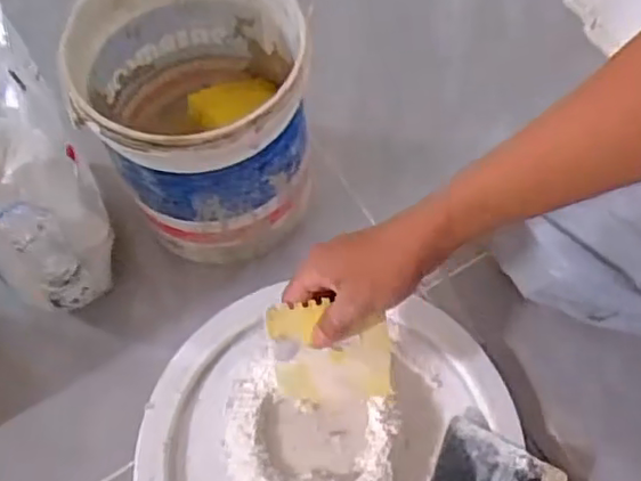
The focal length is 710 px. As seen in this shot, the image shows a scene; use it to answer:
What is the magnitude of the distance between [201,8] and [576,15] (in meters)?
0.43

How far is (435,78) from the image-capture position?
2.568ft

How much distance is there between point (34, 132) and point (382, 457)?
345 mm

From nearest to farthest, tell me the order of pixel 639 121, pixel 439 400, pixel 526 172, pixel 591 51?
pixel 639 121
pixel 526 172
pixel 439 400
pixel 591 51

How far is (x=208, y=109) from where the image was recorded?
0.62 m

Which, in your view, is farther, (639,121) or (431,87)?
(431,87)

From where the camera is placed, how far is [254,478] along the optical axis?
547 mm

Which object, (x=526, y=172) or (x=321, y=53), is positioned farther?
(x=321, y=53)

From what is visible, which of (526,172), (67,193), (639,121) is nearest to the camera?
(639,121)

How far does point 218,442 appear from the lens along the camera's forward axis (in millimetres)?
581

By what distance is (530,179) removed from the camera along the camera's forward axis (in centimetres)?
41.9

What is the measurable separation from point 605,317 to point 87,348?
441mm

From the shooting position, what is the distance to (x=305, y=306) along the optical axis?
1.700 ft

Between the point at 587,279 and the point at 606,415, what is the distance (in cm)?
13.3

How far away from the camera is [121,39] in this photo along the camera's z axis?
1.942 feet

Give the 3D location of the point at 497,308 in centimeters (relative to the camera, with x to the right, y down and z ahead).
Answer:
(15.2, 5.8, 60.8)

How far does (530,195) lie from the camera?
16.82 inches

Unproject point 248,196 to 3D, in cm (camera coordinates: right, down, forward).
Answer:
(-5.8, -3.5, 57.0)

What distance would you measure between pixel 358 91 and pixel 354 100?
1.4 centimetres

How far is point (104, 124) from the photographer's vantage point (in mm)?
481

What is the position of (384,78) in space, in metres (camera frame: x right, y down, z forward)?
(0.071, -0.178, 0.778)

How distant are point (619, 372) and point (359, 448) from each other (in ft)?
0.76

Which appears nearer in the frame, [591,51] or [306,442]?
[306,442]
